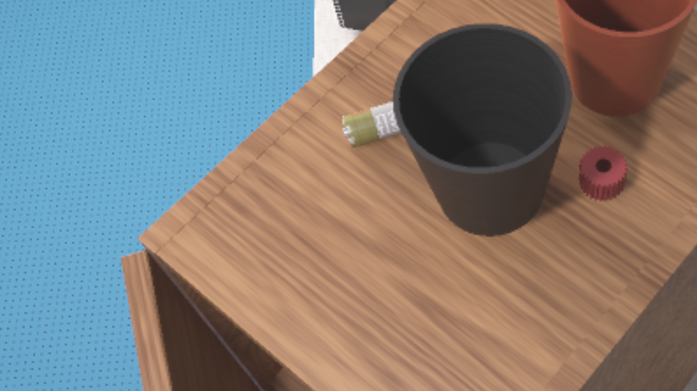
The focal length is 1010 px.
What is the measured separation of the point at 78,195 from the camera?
1.985 metres

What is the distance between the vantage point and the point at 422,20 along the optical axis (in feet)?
2.031

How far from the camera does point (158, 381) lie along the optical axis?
0.537m

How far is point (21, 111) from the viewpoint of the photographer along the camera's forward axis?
2.099 meters

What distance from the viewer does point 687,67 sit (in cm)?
57.3

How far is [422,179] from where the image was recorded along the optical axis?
0.567 m
